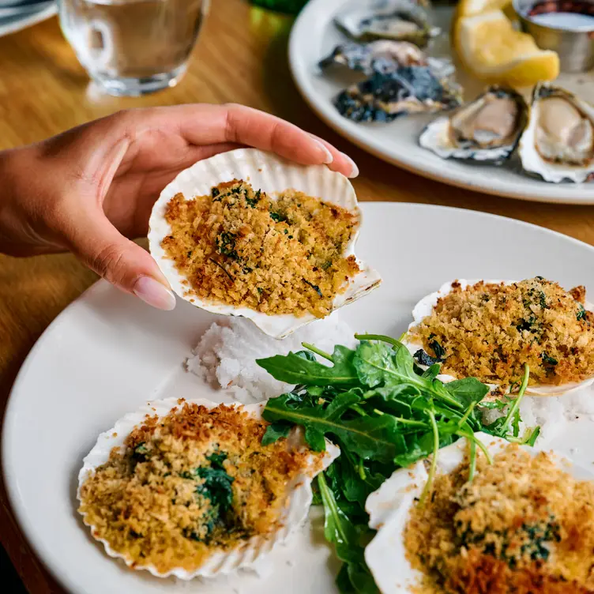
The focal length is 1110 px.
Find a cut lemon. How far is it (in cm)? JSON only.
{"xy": [502, 51], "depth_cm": 70.9}
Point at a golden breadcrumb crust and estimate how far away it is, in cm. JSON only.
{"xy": [190, 486], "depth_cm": 46.0}
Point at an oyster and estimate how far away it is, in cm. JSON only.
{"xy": [397, 95], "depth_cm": 68.0}
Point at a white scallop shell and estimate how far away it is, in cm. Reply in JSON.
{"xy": [219, 557], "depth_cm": 45.6}
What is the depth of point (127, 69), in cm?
70.8
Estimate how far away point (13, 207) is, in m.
0.559
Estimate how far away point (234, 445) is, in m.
0.479
